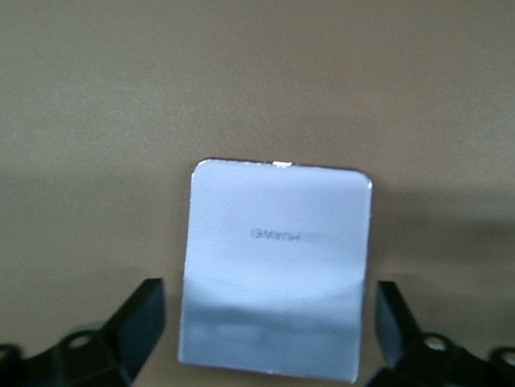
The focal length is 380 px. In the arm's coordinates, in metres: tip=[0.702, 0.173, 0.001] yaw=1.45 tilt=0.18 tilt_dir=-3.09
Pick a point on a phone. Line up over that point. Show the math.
Phone: pixel (274, 270)
Where the gripper would land: (274, 292)
Gap right in the image ≈ 0.002 m
Gap up in the image ≈ 0.012 m
Image right, in the arm's axes = (cos(yaw), sin(yaw)) = (cos(1.45), sin(1.45)) = (0.121, 0.993)
Image up, in the arm's axes = (-sin(yaw), cos(yaw)) = (-0.993, 0.121)
Move = gap right × image right + gap up × image up = 0.002 × (0.121, 0.993) + 0.012 × (-0.993, 0.121) = (-0.012, 0.003) m
Target = tip + move = (0.702, 0.173) + (-0.012, 0.003) = (0.690, 0.176) m
Distance to move = √((-0.012)² + 0.003²) = 0.012 m
Lined up to begin with (within 0.02 m)? 0.012 < 0.02, so yes
